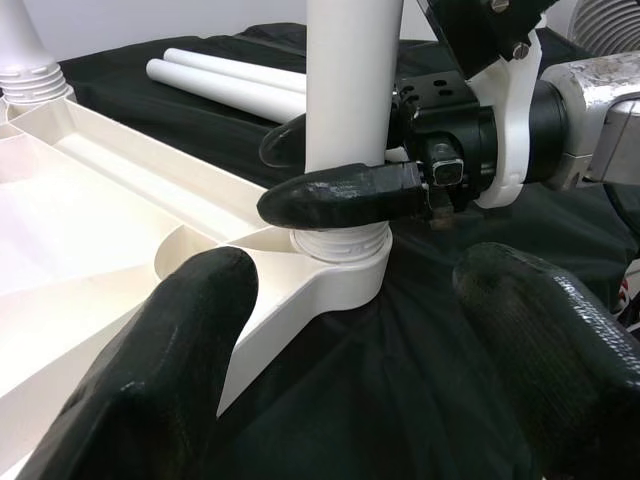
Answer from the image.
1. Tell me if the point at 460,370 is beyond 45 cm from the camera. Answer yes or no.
no
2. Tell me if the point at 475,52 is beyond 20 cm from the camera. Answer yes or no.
no
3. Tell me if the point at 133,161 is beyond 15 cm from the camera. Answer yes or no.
yes
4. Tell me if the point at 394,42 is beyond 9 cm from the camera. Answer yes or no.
yes
